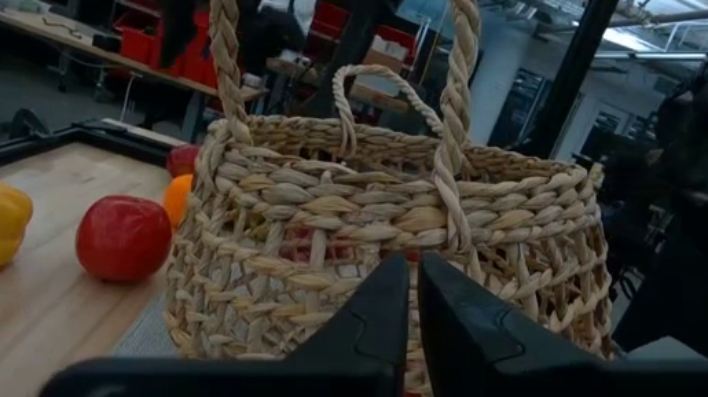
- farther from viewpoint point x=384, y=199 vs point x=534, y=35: point x=534, y=35
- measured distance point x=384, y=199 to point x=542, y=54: 5.34 metres
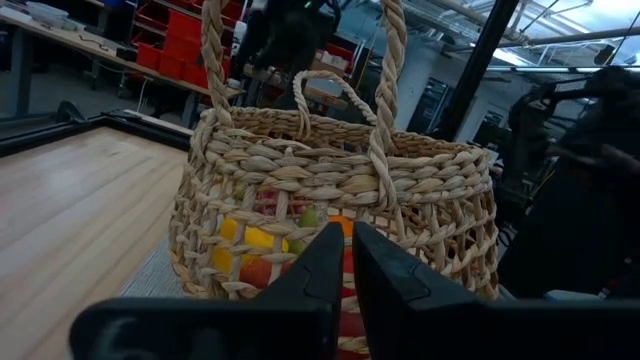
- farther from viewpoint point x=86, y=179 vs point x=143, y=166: point x=143, y=166
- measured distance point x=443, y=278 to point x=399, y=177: 0.10 metres
